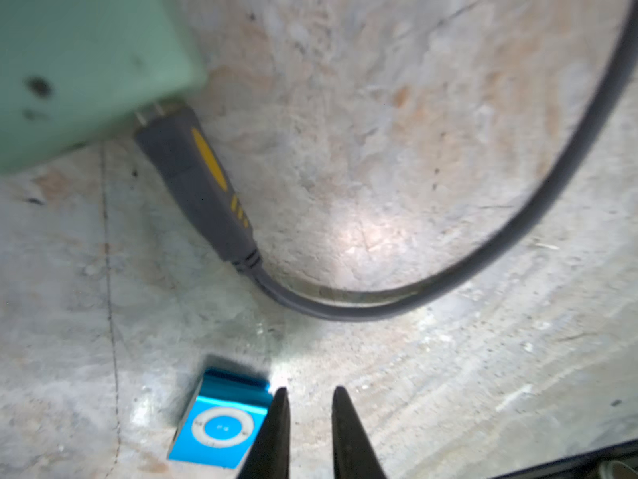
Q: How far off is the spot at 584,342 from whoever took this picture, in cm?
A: Roughly 13.7 centimeters
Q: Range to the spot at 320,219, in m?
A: Roughly 0.085 meters
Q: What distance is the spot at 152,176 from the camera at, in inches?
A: Roughly 2.8 inches
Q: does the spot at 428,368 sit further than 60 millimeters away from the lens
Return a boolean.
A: True
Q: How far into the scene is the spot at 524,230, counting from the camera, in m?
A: Roughly 0.100 meters
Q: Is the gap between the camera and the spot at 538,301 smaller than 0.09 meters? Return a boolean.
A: False
